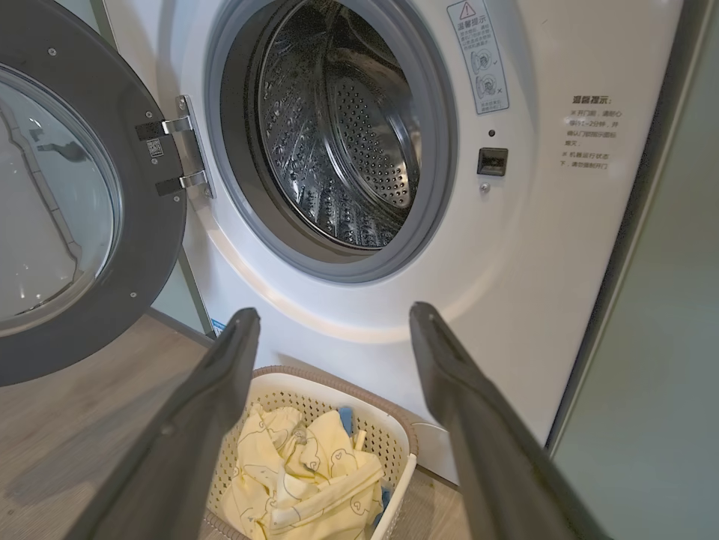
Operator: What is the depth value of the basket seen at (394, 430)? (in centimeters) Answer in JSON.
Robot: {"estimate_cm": 49.3}
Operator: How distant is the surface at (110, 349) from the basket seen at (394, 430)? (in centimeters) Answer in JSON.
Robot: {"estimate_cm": 80.6}
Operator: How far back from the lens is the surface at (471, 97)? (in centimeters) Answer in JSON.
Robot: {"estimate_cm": 28.2}
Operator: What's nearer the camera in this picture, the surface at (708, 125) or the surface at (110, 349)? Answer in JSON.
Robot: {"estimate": "surface at (708, 125)"}
